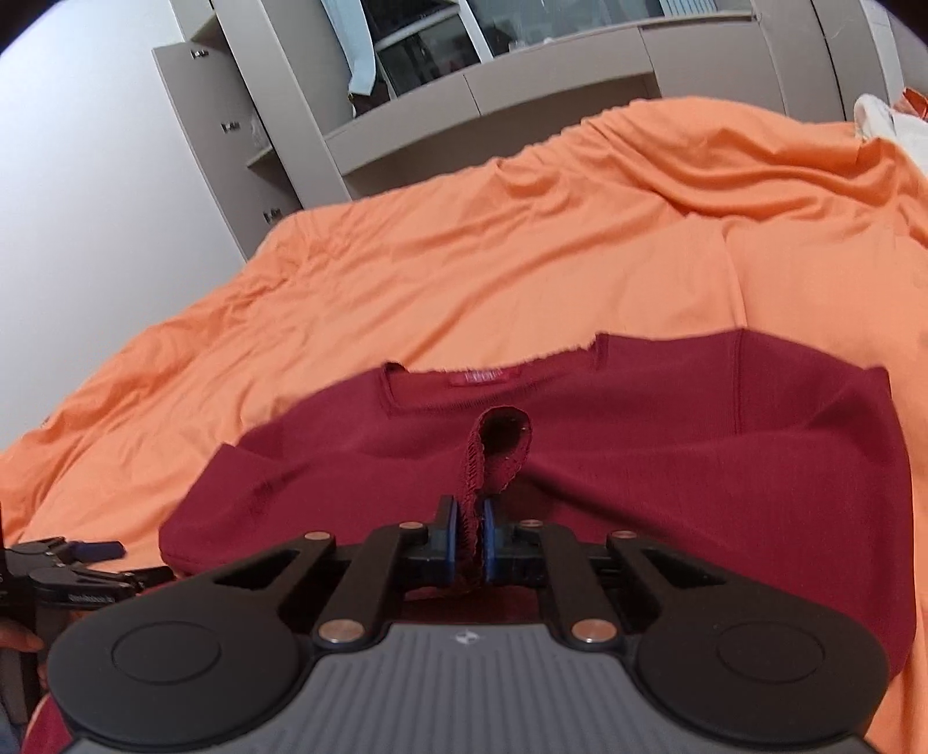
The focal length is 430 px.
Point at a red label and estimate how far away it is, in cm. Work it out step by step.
Location: (494, 375)
Edge pixels: (448, 380), (519, 373)
Apparent size = √((519 - 448)² + (380 - 373)²) = 71 px
True size ≈ 5.8 cm
Depth = focal length · true size / apparent size = 430 · 5.8 / 71 = 35.1 cm
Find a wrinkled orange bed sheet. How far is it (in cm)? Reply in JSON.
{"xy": [665, 218], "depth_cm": 51.2}
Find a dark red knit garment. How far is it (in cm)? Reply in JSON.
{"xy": [752, 451], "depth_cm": 17.3}
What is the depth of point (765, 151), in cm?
41.2
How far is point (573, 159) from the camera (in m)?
0.626
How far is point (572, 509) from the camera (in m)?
0.195
